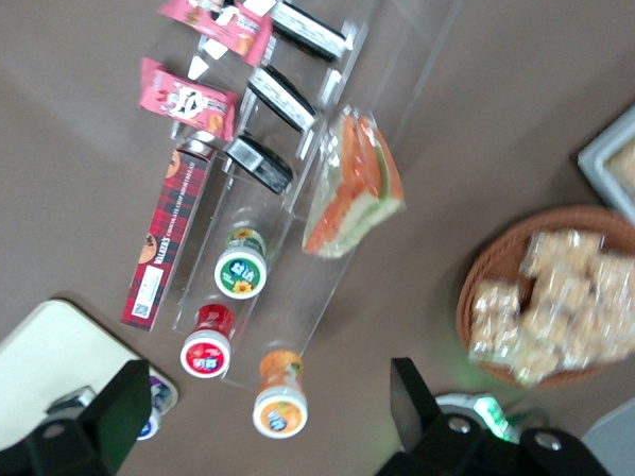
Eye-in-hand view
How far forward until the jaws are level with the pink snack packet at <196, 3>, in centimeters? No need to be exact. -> 32
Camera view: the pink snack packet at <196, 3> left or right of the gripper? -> left
